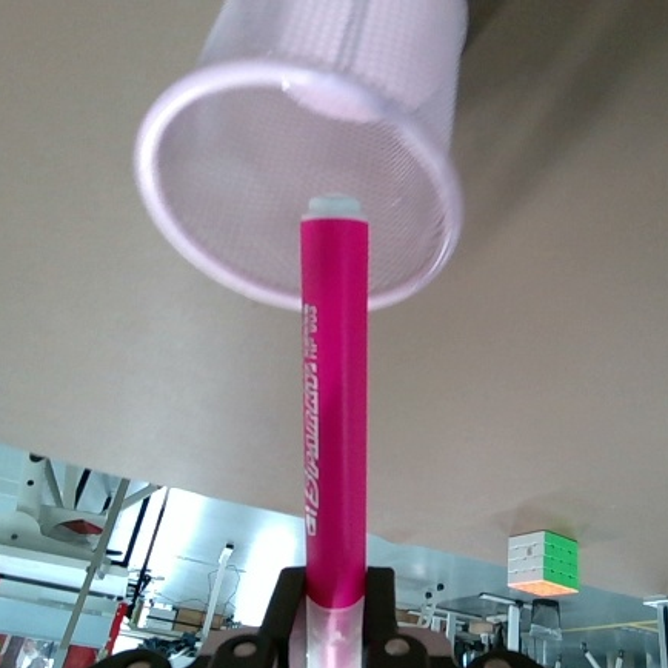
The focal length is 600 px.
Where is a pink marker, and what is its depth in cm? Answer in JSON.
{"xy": [334, 230], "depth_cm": 12.4}
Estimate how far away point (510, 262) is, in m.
0.32
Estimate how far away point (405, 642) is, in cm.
11.9
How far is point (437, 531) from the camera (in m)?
0.82
